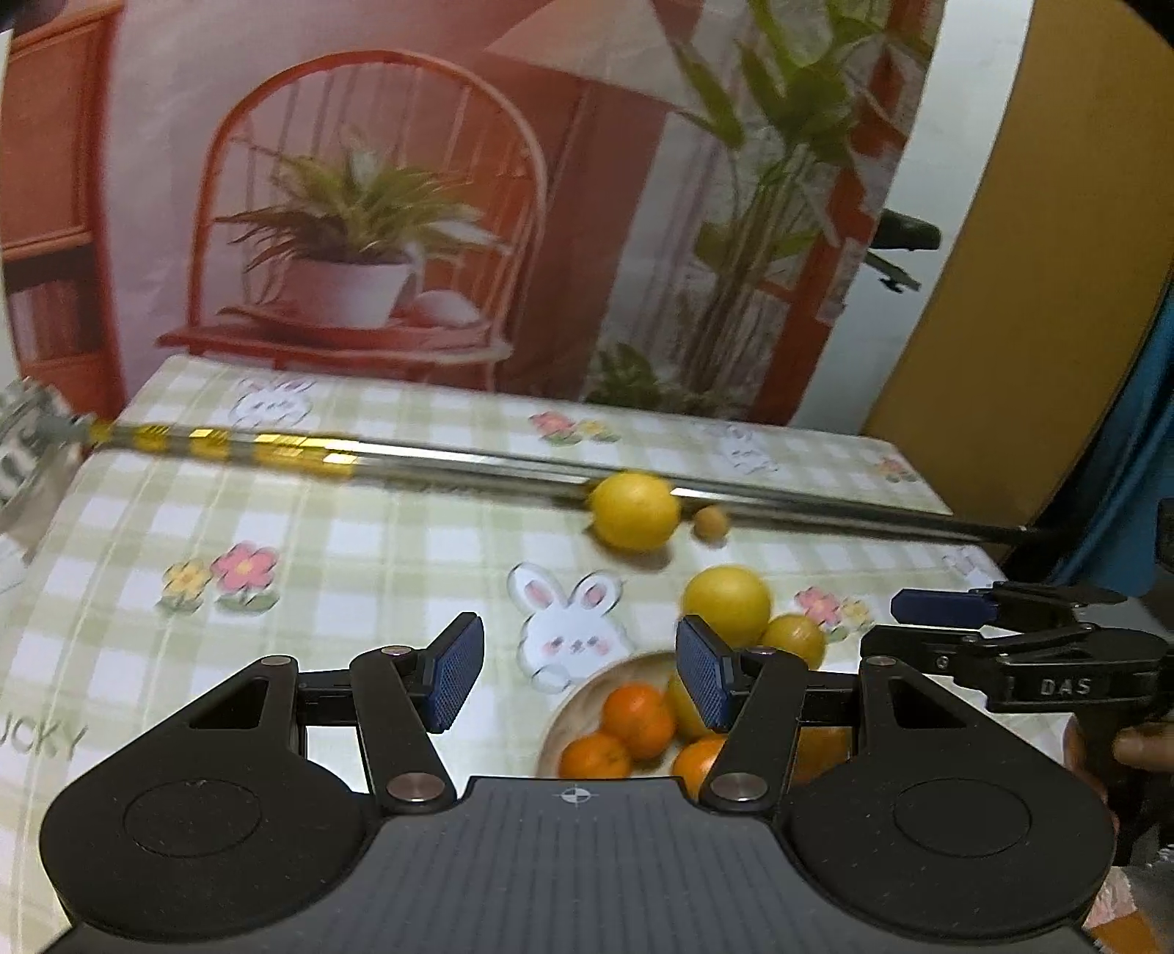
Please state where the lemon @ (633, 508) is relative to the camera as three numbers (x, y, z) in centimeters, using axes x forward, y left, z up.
36.2, -3.7, -0.8

